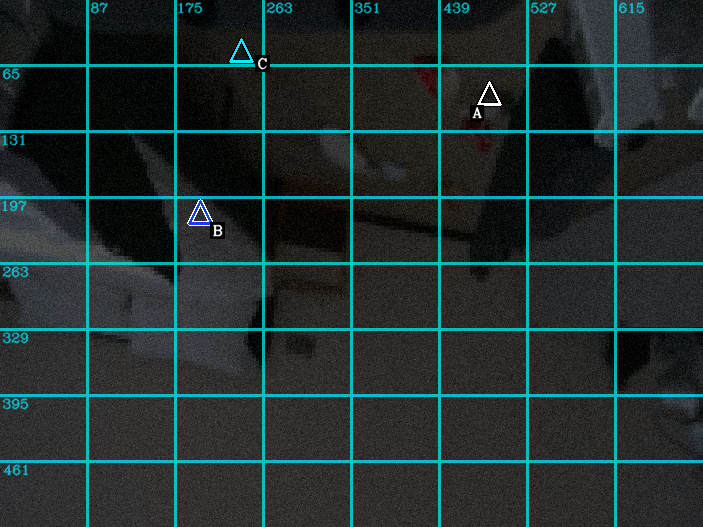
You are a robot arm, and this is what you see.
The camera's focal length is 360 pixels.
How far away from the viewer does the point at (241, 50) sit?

110 centimetres

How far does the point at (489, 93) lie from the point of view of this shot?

104 centimetres

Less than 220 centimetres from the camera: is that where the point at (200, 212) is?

Yes

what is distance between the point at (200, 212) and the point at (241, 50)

40 centimetres

